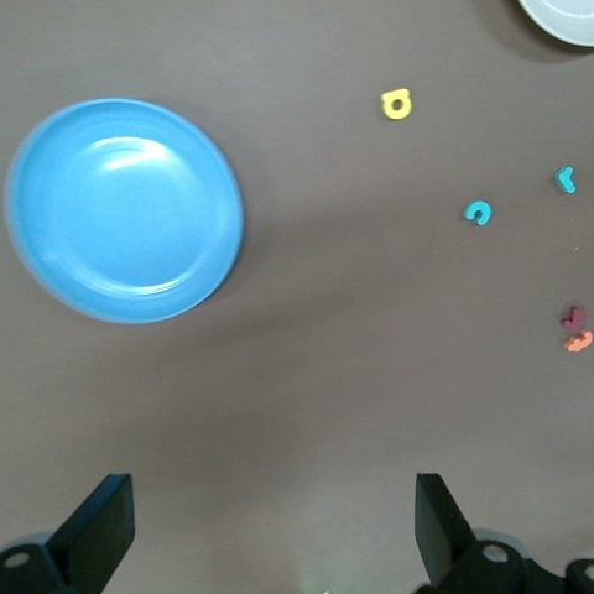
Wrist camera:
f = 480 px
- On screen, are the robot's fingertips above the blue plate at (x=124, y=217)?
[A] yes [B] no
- [B]
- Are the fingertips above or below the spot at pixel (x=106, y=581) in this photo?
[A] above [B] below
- [A]
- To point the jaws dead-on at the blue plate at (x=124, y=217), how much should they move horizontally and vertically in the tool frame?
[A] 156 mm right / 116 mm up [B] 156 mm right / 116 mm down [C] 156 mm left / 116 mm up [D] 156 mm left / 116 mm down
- [C]
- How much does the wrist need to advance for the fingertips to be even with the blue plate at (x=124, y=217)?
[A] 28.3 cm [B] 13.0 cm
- [A]
